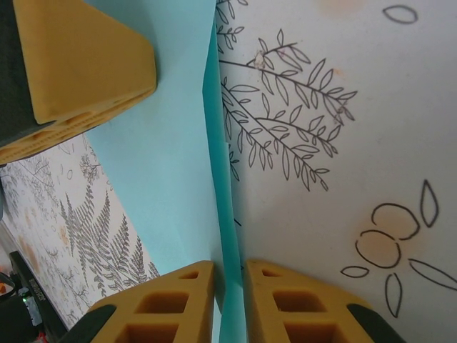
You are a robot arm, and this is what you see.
Input: you're the gripper. is the light cyan-blue paper at column 153, row 150 less than 1 in from your fingertips? Yes or no?
Output: No.
